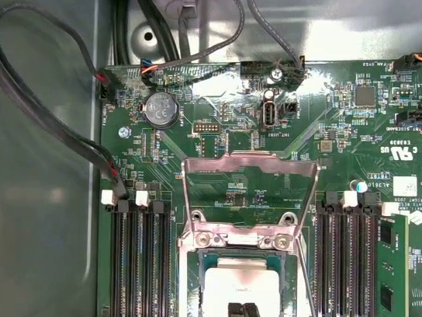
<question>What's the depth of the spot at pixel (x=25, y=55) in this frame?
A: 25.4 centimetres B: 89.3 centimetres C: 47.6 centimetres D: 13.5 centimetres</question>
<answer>D</answer>
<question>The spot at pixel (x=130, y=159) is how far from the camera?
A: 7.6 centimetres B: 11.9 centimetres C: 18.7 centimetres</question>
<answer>C</answer>
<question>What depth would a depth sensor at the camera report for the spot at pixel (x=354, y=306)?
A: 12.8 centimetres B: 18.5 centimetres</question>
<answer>B</answer>
